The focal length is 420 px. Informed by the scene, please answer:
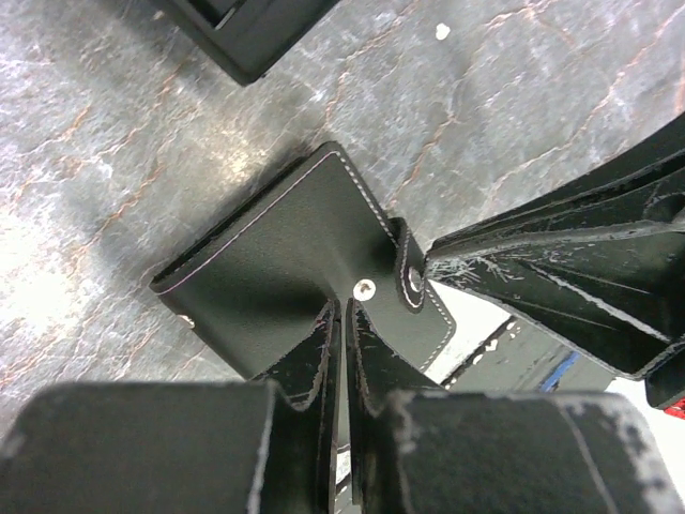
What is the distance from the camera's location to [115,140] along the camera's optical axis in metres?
0.128

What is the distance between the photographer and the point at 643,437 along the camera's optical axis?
0.103 feet

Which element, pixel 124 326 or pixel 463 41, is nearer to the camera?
pixel 124 326

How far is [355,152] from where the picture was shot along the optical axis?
0.169 m

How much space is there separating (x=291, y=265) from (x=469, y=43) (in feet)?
0.423

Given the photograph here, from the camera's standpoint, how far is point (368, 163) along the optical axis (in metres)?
0.173

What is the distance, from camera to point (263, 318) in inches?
5.79

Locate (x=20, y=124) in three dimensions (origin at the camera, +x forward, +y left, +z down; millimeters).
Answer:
(116, 92, -37)

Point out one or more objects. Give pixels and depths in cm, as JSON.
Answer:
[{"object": "black folding wallet", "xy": [273, 268], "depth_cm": 14.4}]

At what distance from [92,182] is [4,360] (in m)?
0.059

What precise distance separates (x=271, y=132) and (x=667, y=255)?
5.17 inches

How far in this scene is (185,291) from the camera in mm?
132

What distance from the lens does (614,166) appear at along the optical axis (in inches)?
4.96

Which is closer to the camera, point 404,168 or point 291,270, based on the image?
point 291,270

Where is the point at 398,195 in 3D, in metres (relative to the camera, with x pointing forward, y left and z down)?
(0.183, -0.022, -0.027)

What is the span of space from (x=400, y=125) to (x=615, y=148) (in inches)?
6.43

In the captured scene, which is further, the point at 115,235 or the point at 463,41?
the point at 463,41

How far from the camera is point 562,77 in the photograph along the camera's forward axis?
22.0 cm
